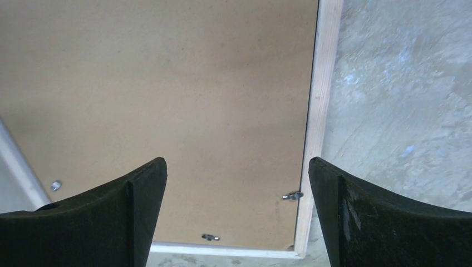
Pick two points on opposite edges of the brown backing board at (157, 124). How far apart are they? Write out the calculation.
Actual size ≈ 30.3 cm
Endpoints: (6, 124), (305, 124)
Size in the image = 305 - 6 = 299 px
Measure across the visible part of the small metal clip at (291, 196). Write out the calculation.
Actual size ≈ 2.5 cm
Endpoints: (282, 198), (303, 195)
Size in the image = √((303 - 282)² + (198 - 195)²) = 21 px
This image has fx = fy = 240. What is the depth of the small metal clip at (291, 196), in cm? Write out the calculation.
Distance = focal length · actual size / size in the image = 240 · 2.5 / 21 = 28.6 cm
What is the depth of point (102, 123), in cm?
24.0
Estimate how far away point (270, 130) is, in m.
0.24
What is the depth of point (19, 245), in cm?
5.3
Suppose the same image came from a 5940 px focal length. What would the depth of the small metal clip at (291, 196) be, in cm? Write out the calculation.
Distance = focal length · actual size / size in the image = 5940 · 2.5 / 21 = 707.1 cm
